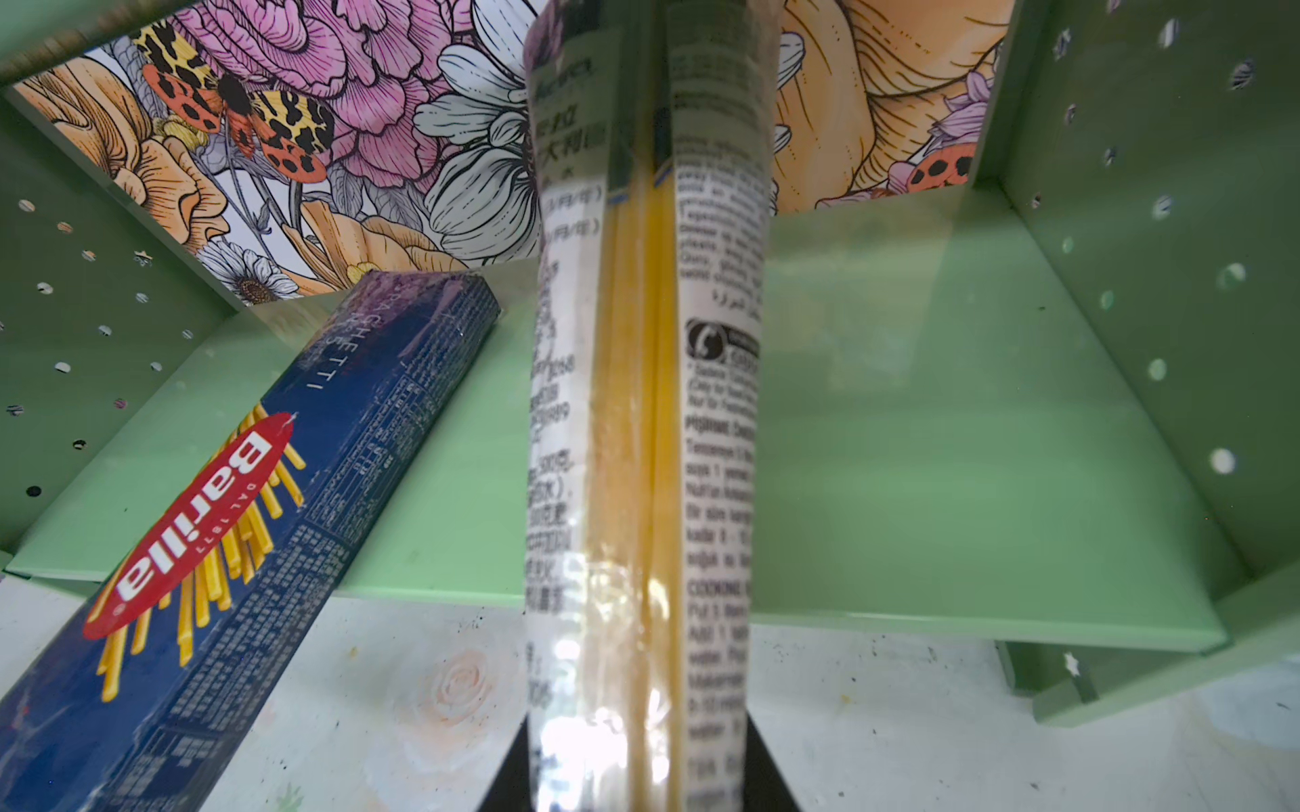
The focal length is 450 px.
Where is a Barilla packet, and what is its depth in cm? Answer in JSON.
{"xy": [133, 706], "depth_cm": 12.7}
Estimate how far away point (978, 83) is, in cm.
30.3
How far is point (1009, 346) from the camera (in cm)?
16.0
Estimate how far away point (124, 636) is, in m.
0.139
